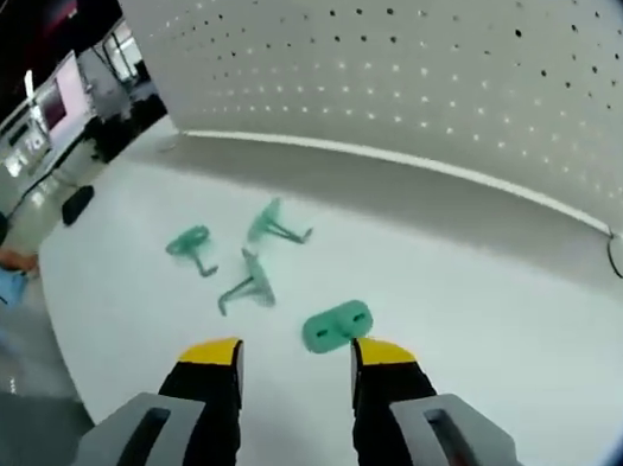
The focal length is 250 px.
the surface at (363, 81) behind the tall white pegboard seen at (411, 61) (depth): 3.7 centimeters
the surface at (86, 274) vs the oval mounting plate seen at (335, 326) closest: the oval mounting plate seen at (335, 326)
the surface at (432, 171) depth estimate: 22.8 centimeters
the white table seen at (482, 286) depth (from camera): 14.9 centimeters
the surface at (264, 166) depth value: 28.0 centimeters
